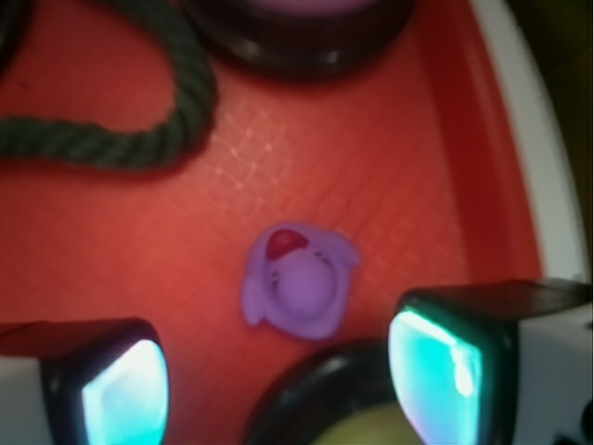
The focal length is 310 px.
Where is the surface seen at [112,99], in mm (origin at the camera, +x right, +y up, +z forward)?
(-59, 44, 102)

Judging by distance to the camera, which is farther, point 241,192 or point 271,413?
point 241,192

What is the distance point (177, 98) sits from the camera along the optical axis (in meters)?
0.097

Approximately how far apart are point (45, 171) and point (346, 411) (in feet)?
0.387

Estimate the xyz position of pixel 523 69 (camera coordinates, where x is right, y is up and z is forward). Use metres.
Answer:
(0.108, 0.071, 0.125)

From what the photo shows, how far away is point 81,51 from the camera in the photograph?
0.102 meters

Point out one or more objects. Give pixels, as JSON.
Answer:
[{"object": "tiny purple rubber duck", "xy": [299, 290]}]

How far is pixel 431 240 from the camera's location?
11.0cm

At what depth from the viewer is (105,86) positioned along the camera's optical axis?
102 mm

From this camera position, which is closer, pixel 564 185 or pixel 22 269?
pixel 22 269

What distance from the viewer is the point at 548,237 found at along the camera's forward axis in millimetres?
118

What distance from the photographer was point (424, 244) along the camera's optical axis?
11.0 centimetres

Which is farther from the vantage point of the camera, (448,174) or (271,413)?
(448,174)

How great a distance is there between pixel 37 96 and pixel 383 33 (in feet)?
0.402

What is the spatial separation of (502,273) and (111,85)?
0.491 feet

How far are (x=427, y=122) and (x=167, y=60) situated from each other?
3.92 inches

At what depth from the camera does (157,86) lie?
104 millimetres

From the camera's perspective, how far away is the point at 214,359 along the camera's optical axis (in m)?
0.096
